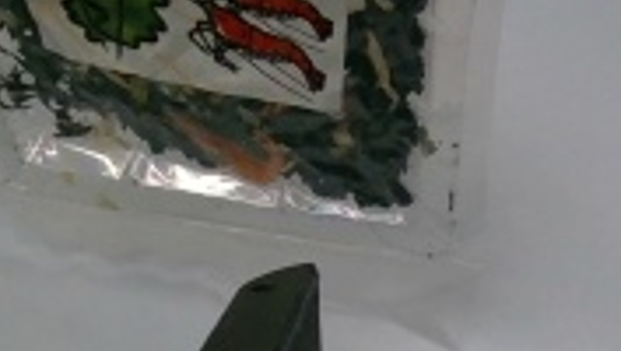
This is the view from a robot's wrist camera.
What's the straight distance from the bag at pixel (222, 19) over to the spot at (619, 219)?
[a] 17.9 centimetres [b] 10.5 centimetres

a

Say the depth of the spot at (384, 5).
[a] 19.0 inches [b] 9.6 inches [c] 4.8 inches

b

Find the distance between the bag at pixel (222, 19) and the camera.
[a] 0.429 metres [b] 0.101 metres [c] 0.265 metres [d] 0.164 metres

c

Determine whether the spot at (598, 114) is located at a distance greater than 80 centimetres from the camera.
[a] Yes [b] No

b

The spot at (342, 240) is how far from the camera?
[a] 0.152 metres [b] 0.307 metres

b

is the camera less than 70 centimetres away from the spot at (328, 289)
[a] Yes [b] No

a

